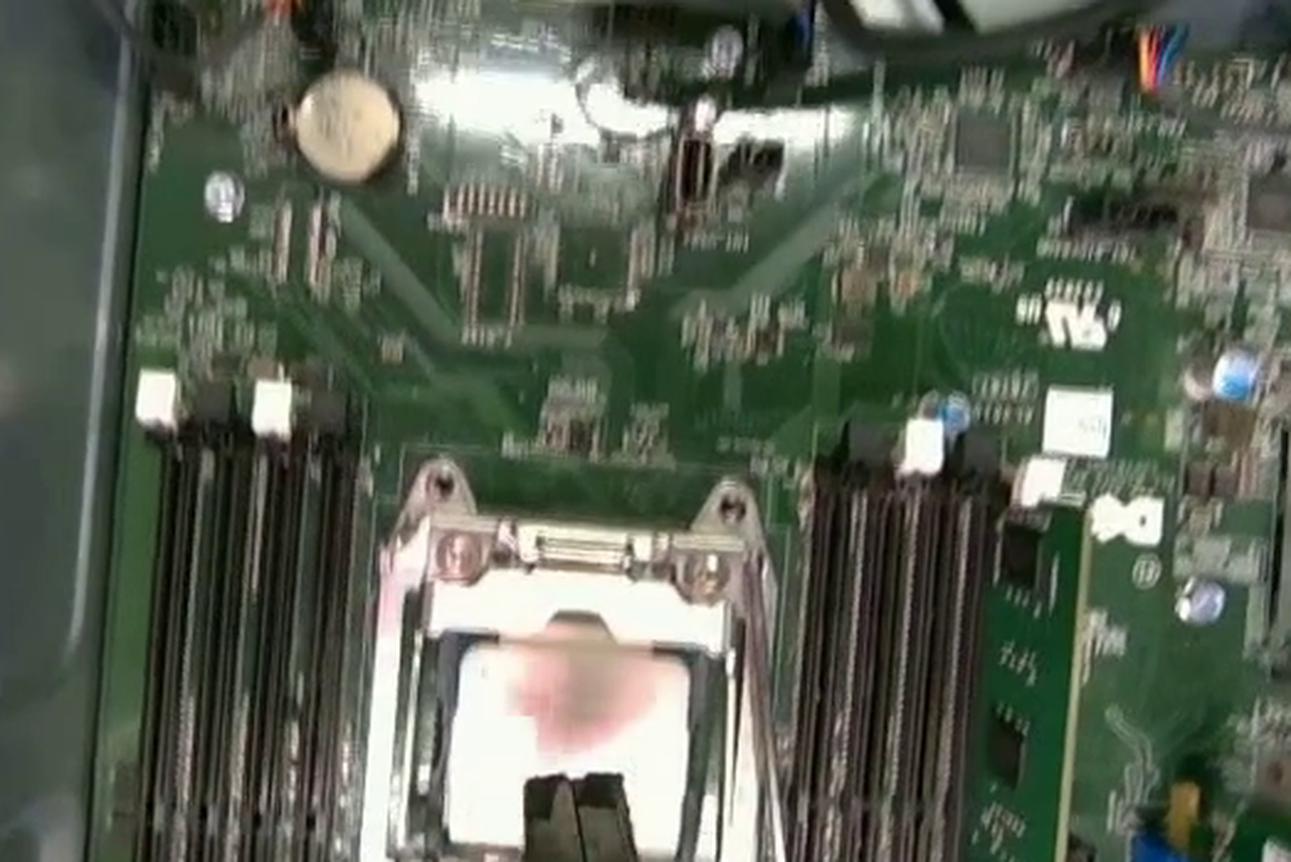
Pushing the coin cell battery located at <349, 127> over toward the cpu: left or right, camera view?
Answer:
Right.
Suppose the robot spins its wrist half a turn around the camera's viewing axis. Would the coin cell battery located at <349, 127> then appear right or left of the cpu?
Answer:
Right.
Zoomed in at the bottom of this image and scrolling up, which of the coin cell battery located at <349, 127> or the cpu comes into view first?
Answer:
The cpu.
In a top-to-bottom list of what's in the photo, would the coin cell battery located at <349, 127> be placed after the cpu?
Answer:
No.
